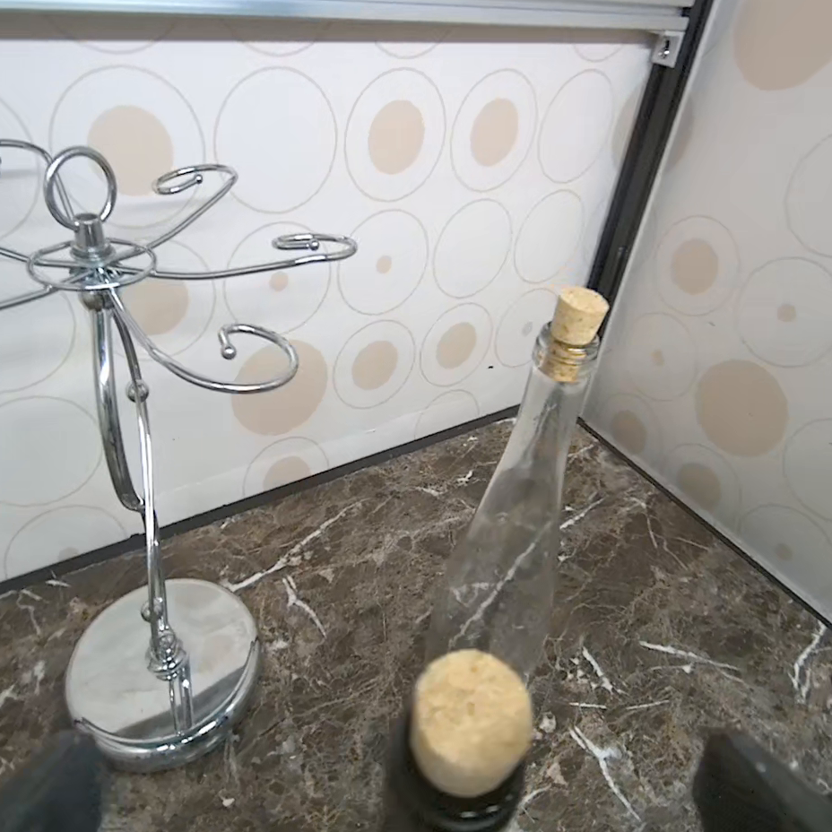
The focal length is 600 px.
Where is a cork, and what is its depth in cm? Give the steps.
Pixel: (472, 724)
Edges: (410, 723), (532, 723)
Size in the image = 532 - 410 = 122 px
Real size ~ 2.3 cm
Depth = focal length * real size / size in the image = 600 * 2.3 / 122 = 11.3 cm
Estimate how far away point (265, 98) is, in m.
0.461
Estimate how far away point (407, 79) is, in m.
0.511
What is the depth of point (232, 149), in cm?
46.8
